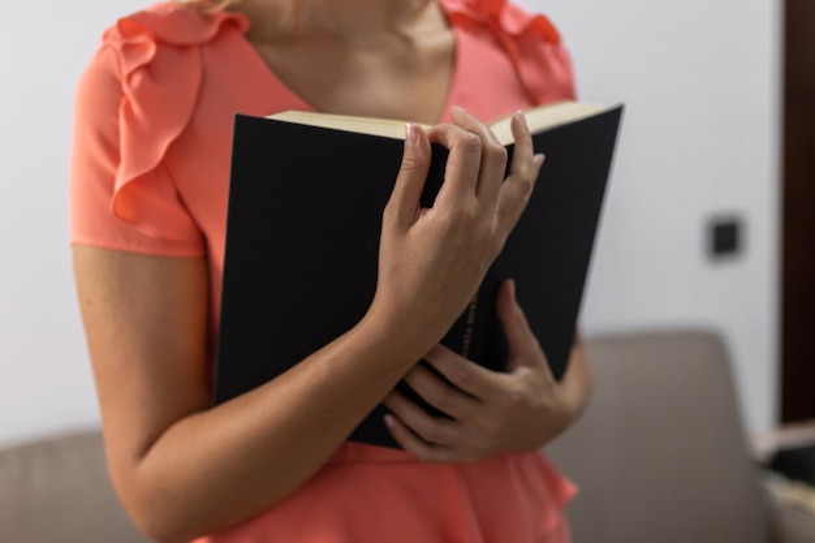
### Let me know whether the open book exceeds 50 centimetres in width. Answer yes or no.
No

